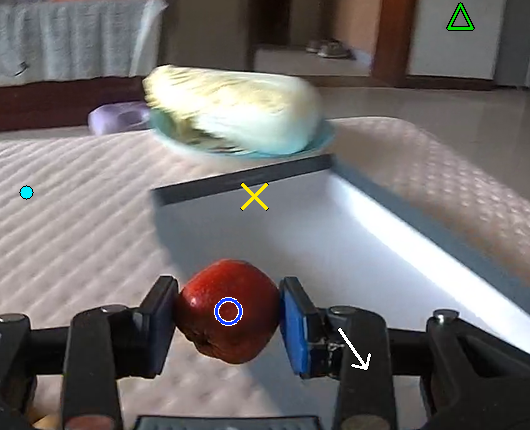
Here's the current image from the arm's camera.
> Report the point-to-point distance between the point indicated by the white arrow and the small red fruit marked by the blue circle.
61 millimeters
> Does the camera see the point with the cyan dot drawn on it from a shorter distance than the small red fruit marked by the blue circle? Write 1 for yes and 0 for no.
0
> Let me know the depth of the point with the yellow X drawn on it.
389 millimeters
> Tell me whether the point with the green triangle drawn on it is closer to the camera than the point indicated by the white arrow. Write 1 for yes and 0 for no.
0
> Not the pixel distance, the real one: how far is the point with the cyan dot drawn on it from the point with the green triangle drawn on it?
2918 millimeters
